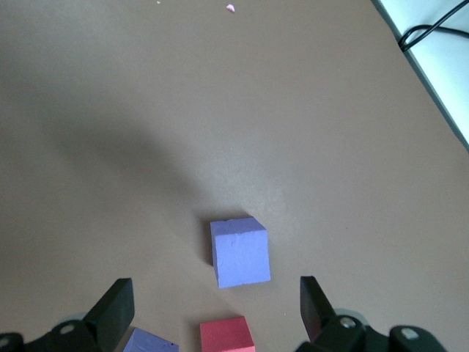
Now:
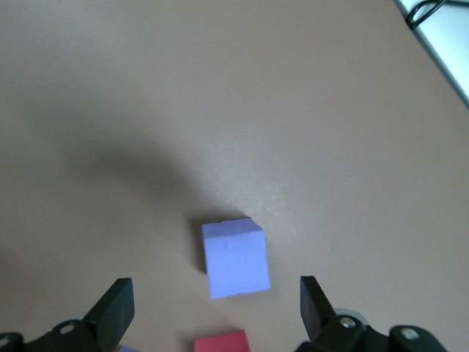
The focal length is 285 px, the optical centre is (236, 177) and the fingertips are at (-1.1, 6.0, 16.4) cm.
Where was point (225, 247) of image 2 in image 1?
[233, 244]
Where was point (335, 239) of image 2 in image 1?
[327, 238]
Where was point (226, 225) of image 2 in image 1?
[232, 223]
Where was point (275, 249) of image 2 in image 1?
[274, 245]
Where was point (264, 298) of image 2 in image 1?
[264, 288]
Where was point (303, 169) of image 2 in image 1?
[302, 174]
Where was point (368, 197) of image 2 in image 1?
[358, 201]
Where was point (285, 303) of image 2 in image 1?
[281, 293]
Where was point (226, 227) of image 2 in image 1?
[233, 225]
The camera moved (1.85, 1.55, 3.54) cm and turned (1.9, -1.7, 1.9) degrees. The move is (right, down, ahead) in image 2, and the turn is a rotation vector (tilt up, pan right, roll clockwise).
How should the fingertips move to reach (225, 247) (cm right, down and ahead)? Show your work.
Match in image 1: (233, 244)
Lens distortion: small
Corrected for the turn = (233, 244) rotated by (-1.9, 1.7, -1.9) degrees = (244, 254)
Disparity in x = 244 - 225 = 19 px
Pixels from centre = 244 - 236 = 8 px
Depth = (focal length · move right - pixels from centre · move ahead) / disparity = (285 · 1.85 - 8 · 3.54) / 19 = (527.25 - 28.32) / 19 = 498.93 / 19 = 26.3 cm
Right of the camera = (x - centre x) · depth / focal length = (225 - 236) · 26.3 / 285 = -1.0 cm
Down from the camera = (y - centre y) · depth / focal length = (247 - 177) · 26.3 / 285 = 6.5 cm
From the fingertips = (right, down, depth) - fingertips = (-1.0, 6.5, 26.3) - (-1.1, 6.0, 16.4) = (0.1, 0.5, 9.9) cm
If I closed now, would that point be between the fingertips? no
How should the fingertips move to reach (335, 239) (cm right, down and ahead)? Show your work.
Match in image 1: (327, 238)
Lens distortion: small
Corrected for the turn = (327, 238) rotated by (-1.9, 1.7, -1.9) degrees = (339, 245)
Disparity in y = 245 - 239 = 6 px, too small to triangulate
Estimated depth ≈ 34.4 cm
Right of the camera ≈ 12.1 cm
Down from the camera ≈ 7.6 cm
From the fingertips = (right, down, depth) - fingertips = (12.1, 7.6, 34.4) - (-1.1, 6.0, 16.4) = (13.2, 1.6, 18.0) cm
If I closed now, would that point be between the fingertips? no
